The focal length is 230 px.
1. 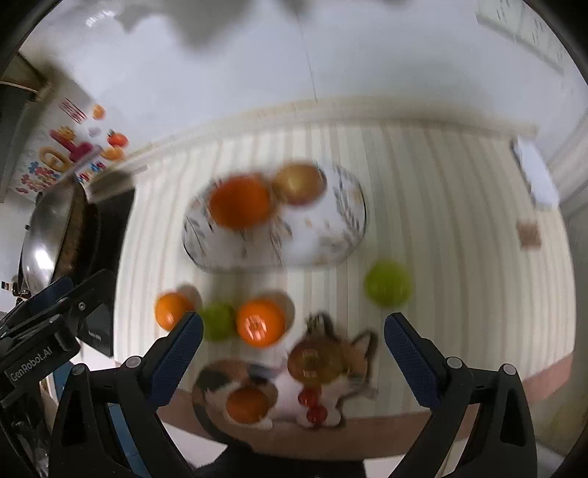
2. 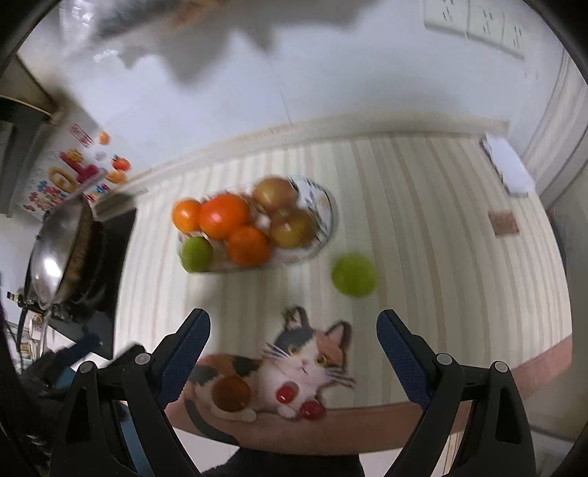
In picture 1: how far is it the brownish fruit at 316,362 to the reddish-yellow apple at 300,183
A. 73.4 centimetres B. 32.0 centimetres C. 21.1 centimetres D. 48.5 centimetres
C
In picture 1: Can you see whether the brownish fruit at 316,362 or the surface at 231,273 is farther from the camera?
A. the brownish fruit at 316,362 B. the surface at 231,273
B
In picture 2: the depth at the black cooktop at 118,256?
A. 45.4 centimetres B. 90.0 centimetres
A
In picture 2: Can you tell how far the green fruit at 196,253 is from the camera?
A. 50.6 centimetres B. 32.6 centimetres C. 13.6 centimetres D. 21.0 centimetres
B
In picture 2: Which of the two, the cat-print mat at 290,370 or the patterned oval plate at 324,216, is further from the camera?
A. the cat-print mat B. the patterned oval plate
B
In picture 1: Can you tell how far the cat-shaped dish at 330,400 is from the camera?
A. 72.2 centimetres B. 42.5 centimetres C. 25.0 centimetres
C
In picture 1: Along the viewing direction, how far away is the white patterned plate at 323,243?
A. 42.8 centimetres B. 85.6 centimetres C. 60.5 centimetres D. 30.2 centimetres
D
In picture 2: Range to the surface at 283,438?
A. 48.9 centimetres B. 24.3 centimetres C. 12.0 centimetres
B
